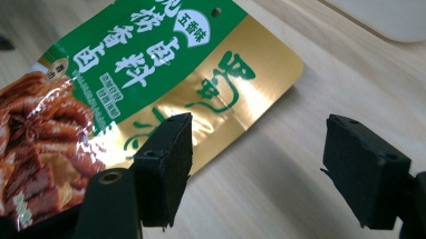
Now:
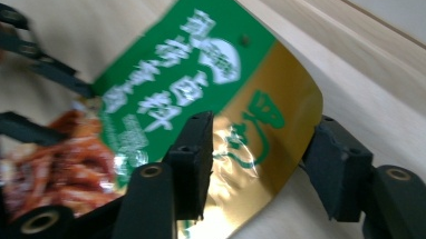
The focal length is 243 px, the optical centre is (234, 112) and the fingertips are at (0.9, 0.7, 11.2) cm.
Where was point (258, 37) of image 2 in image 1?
[229, 10]
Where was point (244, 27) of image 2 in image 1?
[216, 1]
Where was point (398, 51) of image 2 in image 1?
[332, 22]
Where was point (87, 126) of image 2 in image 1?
[56, 85]
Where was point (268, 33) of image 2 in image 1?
[239, 9]
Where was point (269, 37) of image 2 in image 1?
[241, 11]
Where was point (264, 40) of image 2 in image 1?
[236, 13]
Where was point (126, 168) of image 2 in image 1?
[103, 120]
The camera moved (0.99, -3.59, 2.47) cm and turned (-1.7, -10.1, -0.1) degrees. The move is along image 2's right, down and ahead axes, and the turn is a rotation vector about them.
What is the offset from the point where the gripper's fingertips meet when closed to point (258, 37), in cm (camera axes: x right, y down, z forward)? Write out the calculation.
In image 1: (229, 10)
Lens distortion: small
Corrected for the turn = (229, 10) rotated by (1.7, 10.1, 0.1) degrees = (273, 0)
Shift in y = 0 − 37 = -37 px
Pixels from centre = 0 − 112 = -112 px
Depth = (focal length × move down − pixels from centre × move ahead) / shift = (243 × (-3.59) − (-112) × 2.47) / (-37) = (-872.37 − (-276.64)) / (-37) = -595.73 / (-37) = 16.1 cm
Right of the camera = (x − centre x) × depth / focal length = (258 − 234) × 16.1 / 243 = 1.6 cm
Down from the camera = (y − centre y) × depth / focal length = (37 − 112) × 16.1 / 243 = -5.0 cm
From the fingertips = (right, down, depth) − fingertips = (1.6, -5.0, 16.1) − (0.9, 0.7, 11.2) = (0.7, -5.7, 4.9) cm
If I closed now, would that point be between the fingertips? no
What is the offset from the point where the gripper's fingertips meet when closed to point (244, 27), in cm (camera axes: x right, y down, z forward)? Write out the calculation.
In image 1: (216, 1)
Lens distortion: small
Corrected for the turn = (216, 1) rotated by (1.7, 10.1, 0.1) degrees = (259, -8)
Shift in y = -8 − 27 = -35 px
Pixels from centre = -8 − 112 = -120 px
Depth = (focal length × move down − pixels from centre × move ahead) / shift = (243 × (-3.59) − (-120) × 2.47) / (-35) = (-872.37 − (-296.4)) / (-35) = -575.97 / (-35) = 16.5 cm
Right of the camera = (x − centre x) × depth / focal length = (244 − 234) × 16.5 / 243 = 0.7 cm
Down from the camera = (y − centre y) × depth / focal length = (27 − 112) × 16.5 / 243 = -5.8 cm
From the fingertips = (right, down, depth) − fingertips = (0.7, -5.8, 16.5) − (0.9, 0.7, 11.2) = (-0.2, -6.5, 5.3) cm
If I closed now, would that point be between the fingertips? no
